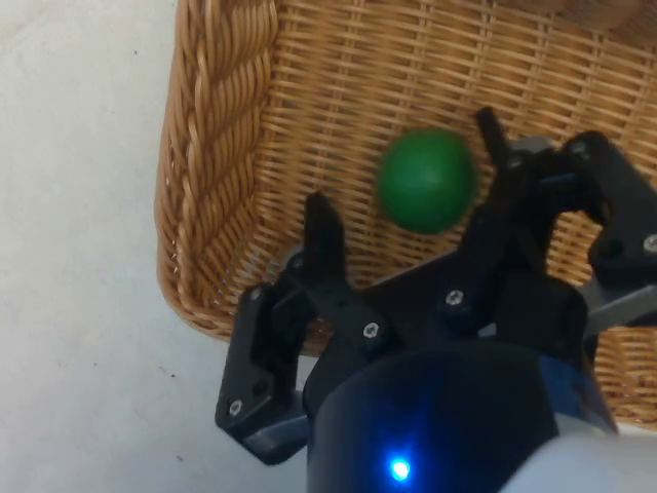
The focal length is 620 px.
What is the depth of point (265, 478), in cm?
40.8
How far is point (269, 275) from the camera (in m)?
0.300
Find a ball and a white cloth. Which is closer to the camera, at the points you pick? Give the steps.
Ball: at (426, 179), depth: about 25.7 cm
White cloth: at (72, 205), depth: about 31.3 cm
Depths: 25.7 < 31.3
Closer: ball
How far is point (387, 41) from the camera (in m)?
0.268
